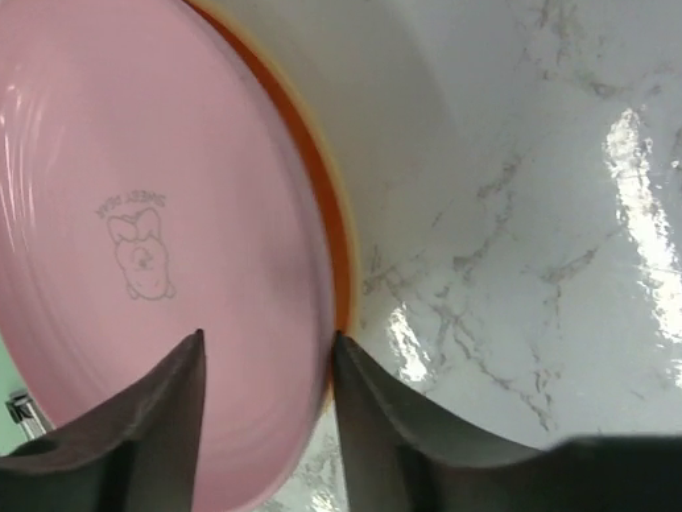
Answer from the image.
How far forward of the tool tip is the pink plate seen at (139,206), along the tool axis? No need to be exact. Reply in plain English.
71mm from the fingertips.
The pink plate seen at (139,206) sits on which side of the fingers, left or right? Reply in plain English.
Easy: left.
